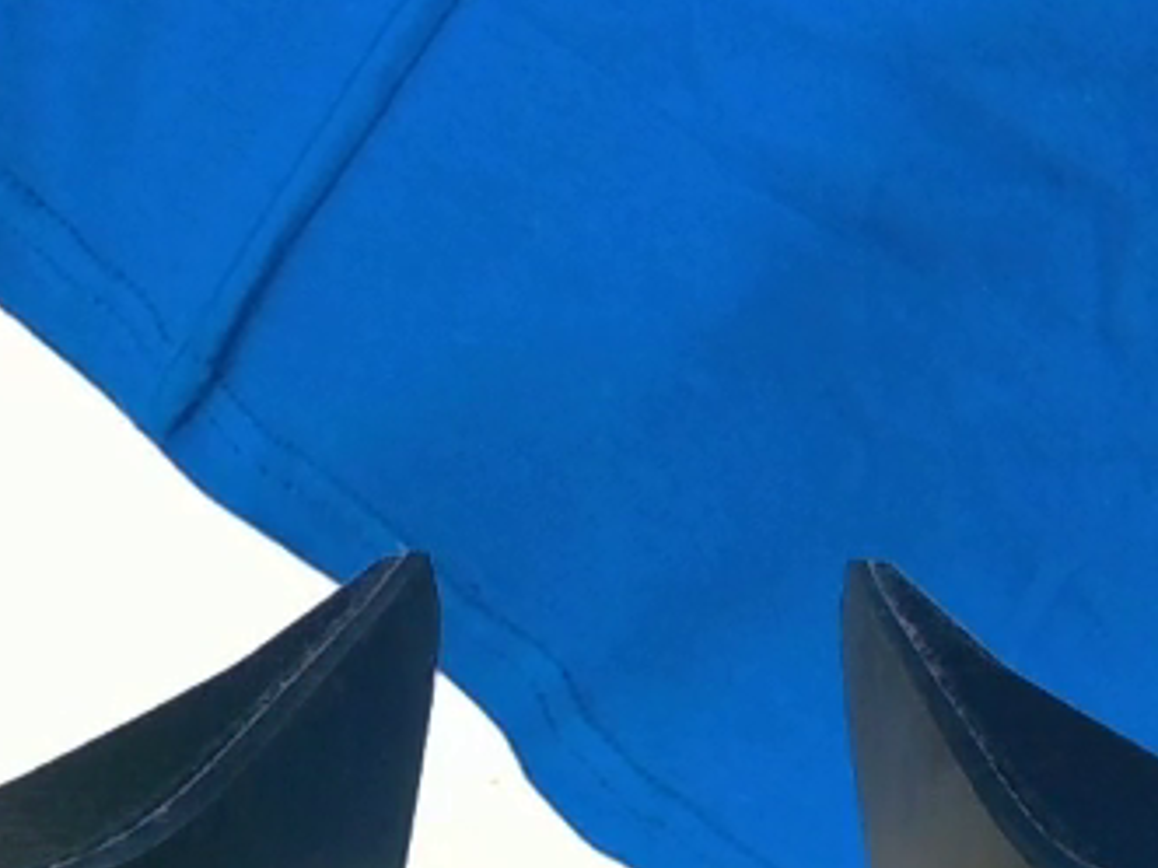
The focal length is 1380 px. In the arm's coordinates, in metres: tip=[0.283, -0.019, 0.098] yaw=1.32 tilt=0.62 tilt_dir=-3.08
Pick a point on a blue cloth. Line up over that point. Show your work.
Blue cloth: at (1082, 89)
Spot straight below the gripper: (752, 394)
Error right in the picture ≈ 0.048 m
Error up in the picture ≈ 0.050 m
Picture right, in the arm's axes = (cos(yaw), sin(yaw)) = (cos(1.32), sin(1.32)) = (0.248, 0.969)
Picture up, in the arm's axes = (-sin(yaw), cos(yaw)) = (-0.969, 0.248)
Move = error right × picture right + error up × picture up = 0.048 × (0.248, 0.969) + 0.050 × (-0.969, 0.248) = (-0.037, 0.059) m
Target = tip + move = (0.283, -0.019) + (-0.037, 0.059) = (0.246, 0.040) m
Length of the move = √((-0.037)² + 0.059²) = 0.070 m
Lined up already (within 0.02 m)? 0.070 ≥ 0.02, so no
